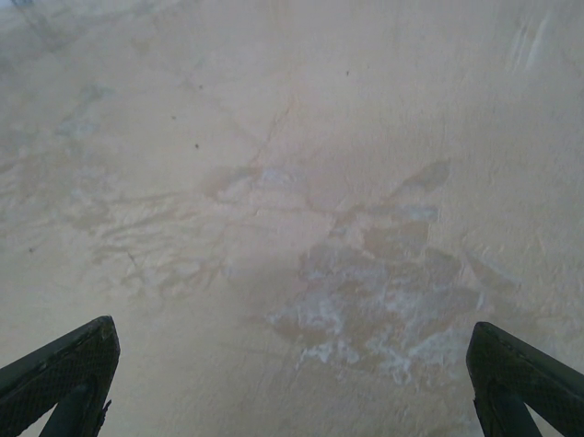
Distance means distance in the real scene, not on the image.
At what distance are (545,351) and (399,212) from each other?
3.01 inches

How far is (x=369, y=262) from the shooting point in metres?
0.158

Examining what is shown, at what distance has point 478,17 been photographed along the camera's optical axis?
0.250 m

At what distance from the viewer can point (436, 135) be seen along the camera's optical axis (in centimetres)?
19.4

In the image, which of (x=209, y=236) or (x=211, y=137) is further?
(x=211, y=137)

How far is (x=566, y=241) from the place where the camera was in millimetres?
150

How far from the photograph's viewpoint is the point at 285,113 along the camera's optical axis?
0.222 metres

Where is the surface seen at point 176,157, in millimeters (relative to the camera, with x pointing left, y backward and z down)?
(69, -215, -36)

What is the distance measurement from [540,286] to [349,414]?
8.9 centimetres

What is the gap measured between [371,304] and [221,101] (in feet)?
0.543

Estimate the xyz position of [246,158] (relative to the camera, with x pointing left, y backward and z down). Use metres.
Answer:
(0.026, -0.205, -0.034)

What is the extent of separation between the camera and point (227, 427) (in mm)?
130

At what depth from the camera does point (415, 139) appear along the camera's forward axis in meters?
0.195

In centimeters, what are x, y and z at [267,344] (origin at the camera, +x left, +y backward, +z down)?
(1.0, -14.5, 5.0)

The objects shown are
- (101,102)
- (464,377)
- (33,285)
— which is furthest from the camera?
(101,102)

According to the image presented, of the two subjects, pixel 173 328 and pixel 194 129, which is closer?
pixel 173 328

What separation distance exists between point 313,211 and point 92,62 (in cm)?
24.6

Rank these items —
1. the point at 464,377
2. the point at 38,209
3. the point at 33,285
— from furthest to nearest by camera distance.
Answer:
the point at 38,209, the point at 33,285, the point at 464,377

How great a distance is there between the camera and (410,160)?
187 mm

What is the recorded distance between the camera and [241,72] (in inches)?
10.03

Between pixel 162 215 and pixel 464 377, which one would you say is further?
pixel 162 215

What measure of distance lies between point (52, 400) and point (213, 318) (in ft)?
0.280

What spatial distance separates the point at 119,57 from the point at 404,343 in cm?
30.1
